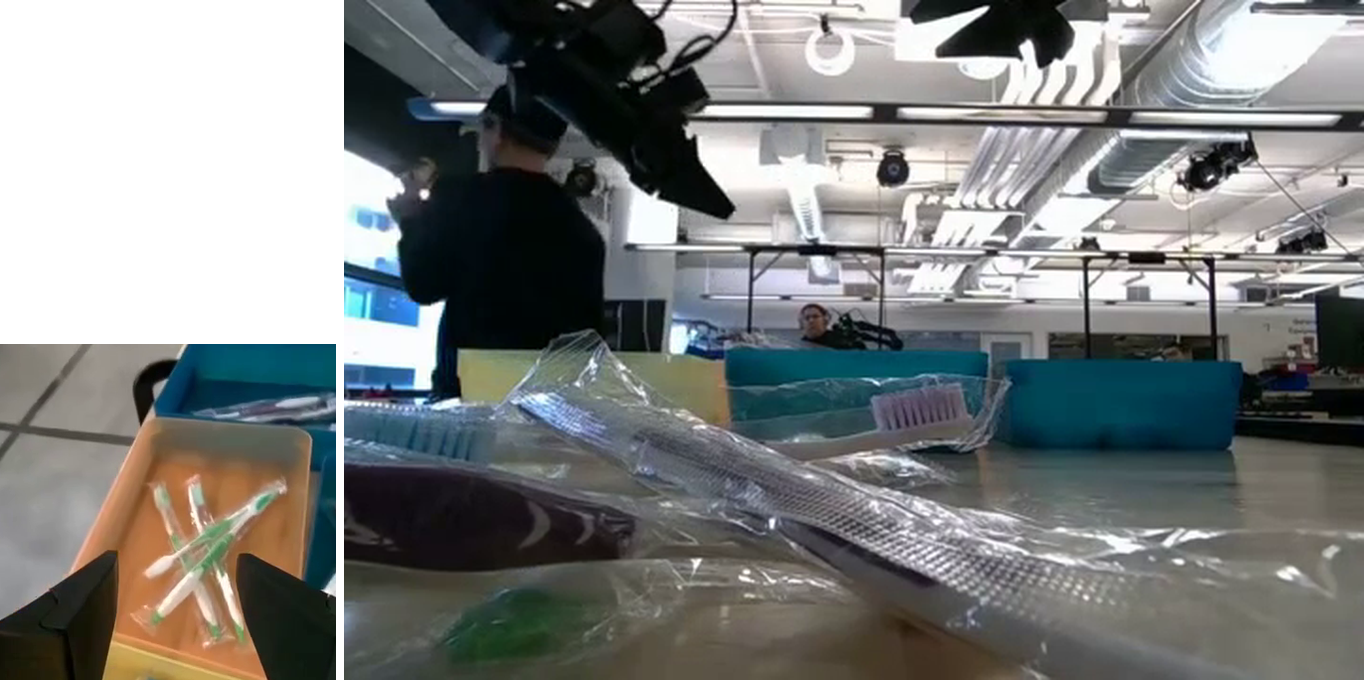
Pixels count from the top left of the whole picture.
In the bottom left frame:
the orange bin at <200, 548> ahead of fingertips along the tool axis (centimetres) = 20
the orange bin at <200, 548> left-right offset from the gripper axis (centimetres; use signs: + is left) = -4
